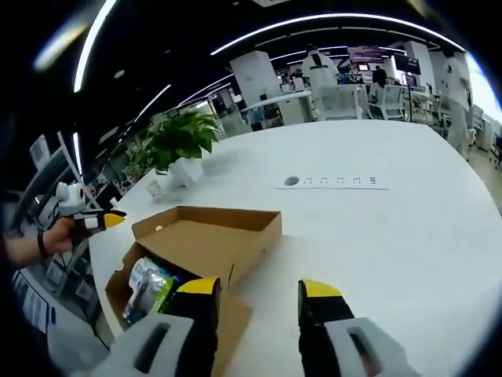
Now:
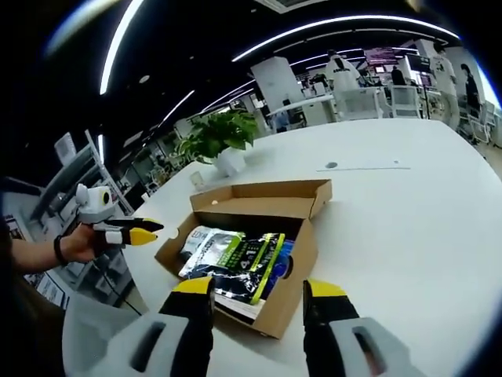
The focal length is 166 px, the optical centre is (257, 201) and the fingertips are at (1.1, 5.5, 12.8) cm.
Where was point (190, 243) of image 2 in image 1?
[133, 279]
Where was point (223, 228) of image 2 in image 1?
[161, 264]
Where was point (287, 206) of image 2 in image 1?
[225, 245]
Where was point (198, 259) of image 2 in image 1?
[136, 301]
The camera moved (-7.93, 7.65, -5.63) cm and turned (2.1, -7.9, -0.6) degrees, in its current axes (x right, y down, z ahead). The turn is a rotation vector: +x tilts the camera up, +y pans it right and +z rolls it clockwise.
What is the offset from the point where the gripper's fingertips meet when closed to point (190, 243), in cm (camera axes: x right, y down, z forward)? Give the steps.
Same point in image 1: (133, 279)
Lens distortion: too large to triangulate
Estimated depth ≈ 32.7 cm
Right of the camera ≈ -14.3 cm
Down from the camera ≈ 9.0 cm
From the fingertips = (right, down, depth) − fingertips = (-14.3, 9.0, 32.7) − (1.1, 5.5, 12.8) = (-15.4, 3.5, 19.9) cm
If I closed now, would that point be between the fingertips? no
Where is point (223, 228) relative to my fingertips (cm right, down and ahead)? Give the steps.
Same point in image 1: (161, 264)
Lens distortion: too large to triangulate
Estimated depth ≈ 34.9 cm
Right of the camera ≈ -7.3 cm
Down from the camera ≈ 5.7 cm
From the fingertips = (right, down, depth) − fingertips = (-7.3, 5.7, 34.9) − (1.1, 5.5, 12.8) = (-8.4, 0.2, 22.1) cm
If I closed now, would that point be between the fingertips? no
